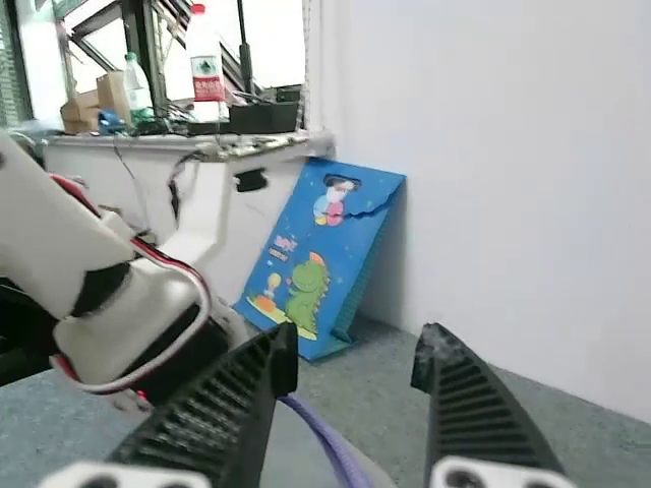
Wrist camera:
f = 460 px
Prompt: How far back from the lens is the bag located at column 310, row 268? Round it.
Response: The bag located at column 310, row 268 sits about 62 centimeters away.

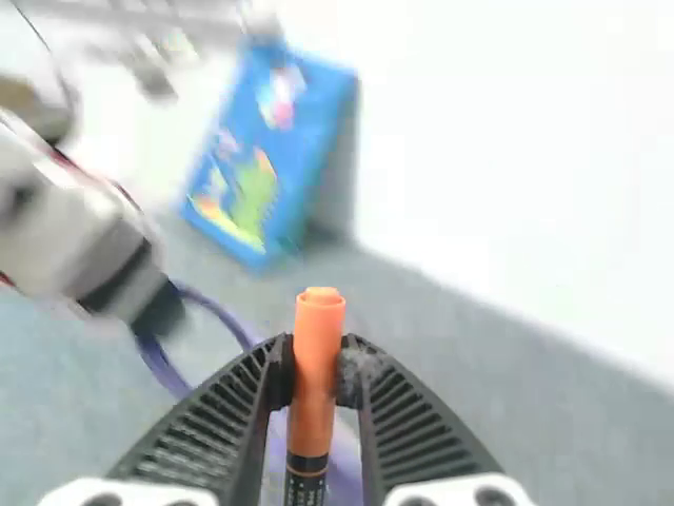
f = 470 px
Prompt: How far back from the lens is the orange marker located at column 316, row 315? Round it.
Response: The orange marker located at column 316, row 315 sits about 11 centimeters away.

